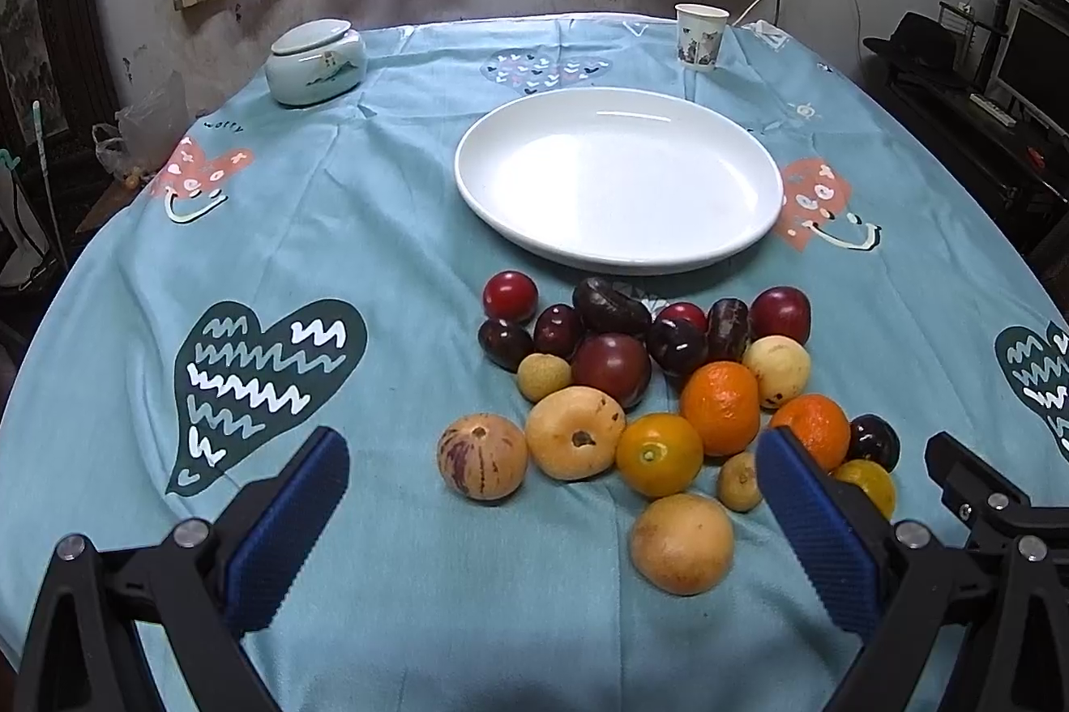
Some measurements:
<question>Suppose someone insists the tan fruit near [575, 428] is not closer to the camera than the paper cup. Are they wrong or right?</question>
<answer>wrong</answer>
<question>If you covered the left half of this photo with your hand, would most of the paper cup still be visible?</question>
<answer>yes</answer>
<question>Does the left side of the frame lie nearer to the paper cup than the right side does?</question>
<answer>no</answer>
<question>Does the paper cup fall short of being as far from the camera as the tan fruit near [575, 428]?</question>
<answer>no</answer>
